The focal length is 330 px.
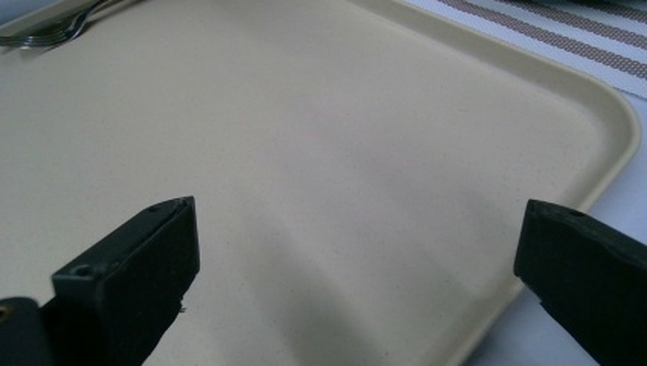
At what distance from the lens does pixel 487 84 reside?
16.9 centimetres

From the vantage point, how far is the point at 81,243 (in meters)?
0.153

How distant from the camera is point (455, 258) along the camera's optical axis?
4.95 inches

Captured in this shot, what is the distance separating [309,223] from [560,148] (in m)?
0.114

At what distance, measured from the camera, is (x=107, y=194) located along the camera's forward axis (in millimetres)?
167

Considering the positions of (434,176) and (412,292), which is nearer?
(412,292)

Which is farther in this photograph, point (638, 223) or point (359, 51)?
point (359, 51)

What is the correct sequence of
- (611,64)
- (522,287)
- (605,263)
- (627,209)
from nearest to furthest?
(605,263) → (522,287) → (627,209) → (611,64)

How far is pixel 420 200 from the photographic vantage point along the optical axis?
141 mm

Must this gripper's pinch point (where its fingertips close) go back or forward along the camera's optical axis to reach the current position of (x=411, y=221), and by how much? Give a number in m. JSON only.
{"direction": "forward", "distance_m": 0.024}

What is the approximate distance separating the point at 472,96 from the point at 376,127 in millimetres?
51

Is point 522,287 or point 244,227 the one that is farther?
point 244,227

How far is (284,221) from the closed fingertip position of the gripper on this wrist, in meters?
0.042

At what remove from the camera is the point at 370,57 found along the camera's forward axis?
195mm

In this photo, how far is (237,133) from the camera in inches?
6.95

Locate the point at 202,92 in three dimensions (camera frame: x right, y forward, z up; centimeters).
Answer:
(-7.3, 20.0, 5.5)

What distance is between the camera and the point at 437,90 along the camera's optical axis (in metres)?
0.172

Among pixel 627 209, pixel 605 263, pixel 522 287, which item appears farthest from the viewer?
pixel 627 209

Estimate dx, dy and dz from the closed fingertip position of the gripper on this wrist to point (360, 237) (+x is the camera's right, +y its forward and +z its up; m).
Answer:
(0.007, 0.024, -0.016)

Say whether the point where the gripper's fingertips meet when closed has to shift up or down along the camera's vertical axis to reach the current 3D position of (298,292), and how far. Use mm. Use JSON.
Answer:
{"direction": "down", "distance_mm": 35}

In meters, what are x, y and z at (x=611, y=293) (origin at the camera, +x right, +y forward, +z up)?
(0.055, 0.063, -0.021)

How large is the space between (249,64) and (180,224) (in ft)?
0.515

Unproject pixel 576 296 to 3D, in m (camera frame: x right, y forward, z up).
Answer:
(0.054, 0.070, -0.024)

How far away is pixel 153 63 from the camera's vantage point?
8.85 inches

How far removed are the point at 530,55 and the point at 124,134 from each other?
0.220 meters

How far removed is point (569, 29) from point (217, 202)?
21.7cm

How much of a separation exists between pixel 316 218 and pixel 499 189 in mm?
77
